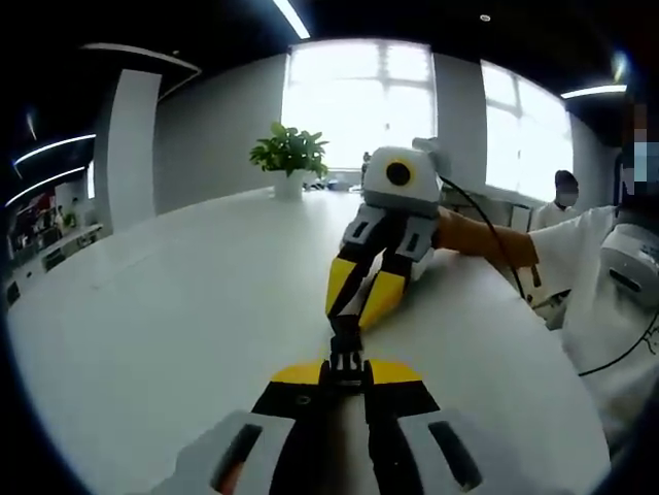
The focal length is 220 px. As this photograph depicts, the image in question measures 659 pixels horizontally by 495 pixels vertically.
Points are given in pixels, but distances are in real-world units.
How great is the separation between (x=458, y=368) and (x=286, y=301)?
0.156m

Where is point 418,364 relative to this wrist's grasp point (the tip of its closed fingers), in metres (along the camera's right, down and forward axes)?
(0.056, 0.020, 0.004)

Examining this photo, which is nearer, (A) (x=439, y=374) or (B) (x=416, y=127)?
(A) (x=439, y=374)

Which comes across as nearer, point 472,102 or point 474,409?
point 474,409

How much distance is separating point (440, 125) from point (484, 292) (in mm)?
2391

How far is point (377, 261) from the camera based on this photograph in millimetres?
284

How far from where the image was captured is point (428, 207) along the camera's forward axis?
0.207 meters

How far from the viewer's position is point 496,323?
0.157m

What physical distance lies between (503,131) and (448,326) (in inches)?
111.86

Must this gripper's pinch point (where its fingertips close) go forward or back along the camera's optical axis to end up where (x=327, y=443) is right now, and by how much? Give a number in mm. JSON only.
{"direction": "back", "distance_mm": 45}

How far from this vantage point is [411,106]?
6.166ft

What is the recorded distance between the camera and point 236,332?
15.3 centimetres

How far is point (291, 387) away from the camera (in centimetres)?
7.7

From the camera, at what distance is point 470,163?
1926mm

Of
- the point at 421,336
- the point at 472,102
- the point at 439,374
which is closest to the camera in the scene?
the point at 439,374

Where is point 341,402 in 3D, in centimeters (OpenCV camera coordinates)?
(0.1, 8.0, 10.3)

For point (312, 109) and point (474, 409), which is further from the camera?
point (312, 109)

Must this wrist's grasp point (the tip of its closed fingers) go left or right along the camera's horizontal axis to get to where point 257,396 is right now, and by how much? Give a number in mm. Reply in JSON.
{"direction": "left", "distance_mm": 45}

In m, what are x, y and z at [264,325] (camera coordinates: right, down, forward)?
(-0.061, 0.053, 0.164)

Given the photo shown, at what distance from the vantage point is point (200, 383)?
10.2 cm

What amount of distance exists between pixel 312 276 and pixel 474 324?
0.575 ft

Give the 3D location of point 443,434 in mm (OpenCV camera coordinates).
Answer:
(32, 53, 45)

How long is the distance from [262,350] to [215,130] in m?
3.051

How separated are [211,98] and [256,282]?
322.6 centimetres

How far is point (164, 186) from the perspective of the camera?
2462 millimetres

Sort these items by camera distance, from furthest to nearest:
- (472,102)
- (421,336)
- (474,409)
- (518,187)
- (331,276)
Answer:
(518,187)
(472,102)
(331,276)
(421,336)
(474,409)

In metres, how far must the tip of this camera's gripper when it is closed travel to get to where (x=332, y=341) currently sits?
0.019
